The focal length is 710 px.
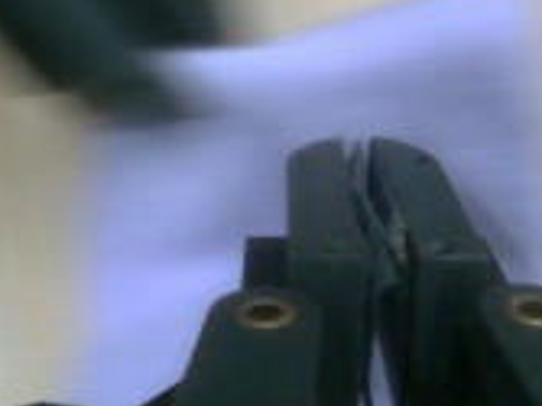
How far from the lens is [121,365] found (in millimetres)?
123

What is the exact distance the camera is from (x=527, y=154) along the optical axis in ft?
0.47

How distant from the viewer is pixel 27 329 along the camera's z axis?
138 mm

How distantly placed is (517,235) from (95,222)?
0.08 meters

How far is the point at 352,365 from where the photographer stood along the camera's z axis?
0.07 metres

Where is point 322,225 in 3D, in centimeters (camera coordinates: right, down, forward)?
(0.6, 0.2, 7.7)

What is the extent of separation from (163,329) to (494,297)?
0.07 metres

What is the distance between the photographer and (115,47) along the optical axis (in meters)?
0.10

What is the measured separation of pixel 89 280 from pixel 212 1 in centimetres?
6.4

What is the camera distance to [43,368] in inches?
5.32

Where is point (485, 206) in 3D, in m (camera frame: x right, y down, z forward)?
(0.041, 0.001, 0.136)

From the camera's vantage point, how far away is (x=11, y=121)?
156 mm

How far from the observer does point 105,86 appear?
0.333 ft

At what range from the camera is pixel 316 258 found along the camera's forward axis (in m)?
0.07

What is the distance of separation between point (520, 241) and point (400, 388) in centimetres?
6.9

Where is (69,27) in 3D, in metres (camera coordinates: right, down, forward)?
(-0.028, -0.024, 0.097)

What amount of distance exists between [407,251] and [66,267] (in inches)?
3.48
